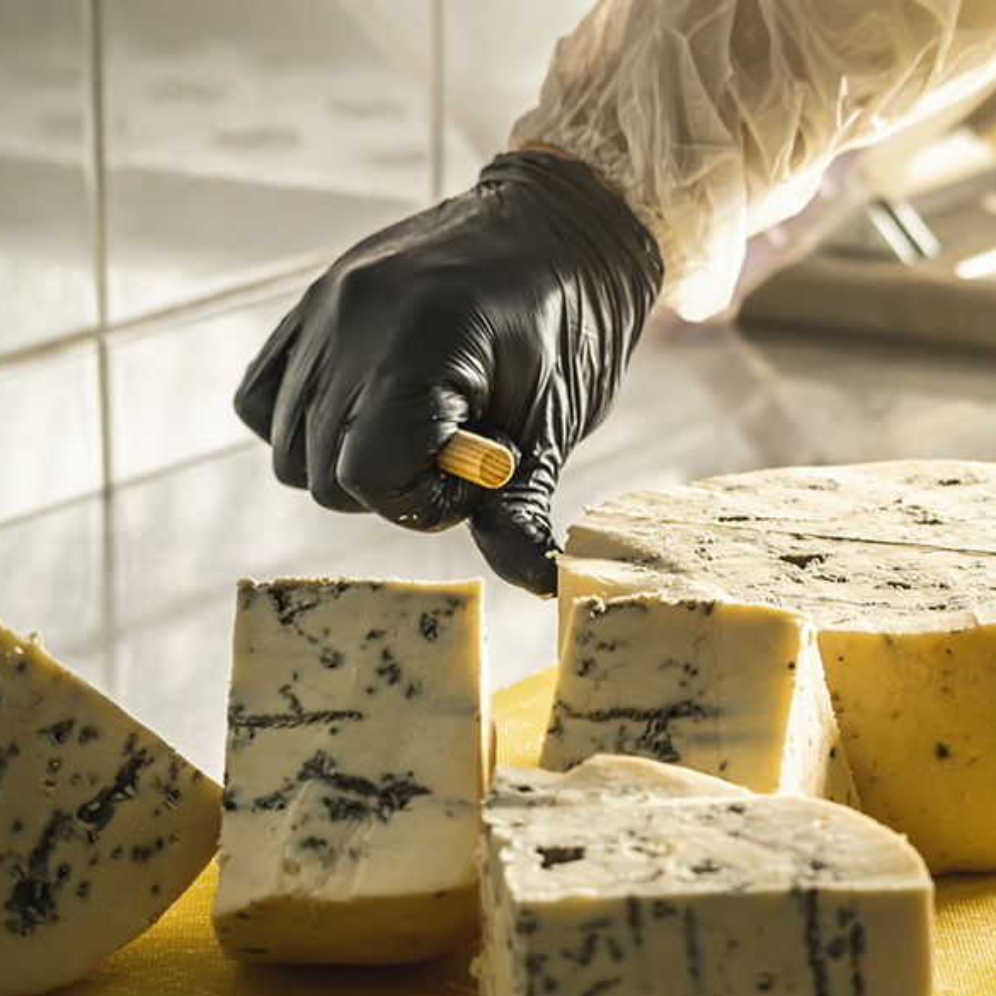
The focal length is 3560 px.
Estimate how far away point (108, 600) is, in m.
1.17
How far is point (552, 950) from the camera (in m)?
0.78
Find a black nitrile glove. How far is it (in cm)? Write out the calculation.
Location: (463, 356)
Edges: (312, 496), (622, 205)
Apparent size = √((622 − 312)² + (496 − 205)²) = 425 px
True size ≈ 12.0 cm
Depth = focal length × true size / apparent size = 3560 × 12.0 / 425 = 100.5 cm
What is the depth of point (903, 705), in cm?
91.6
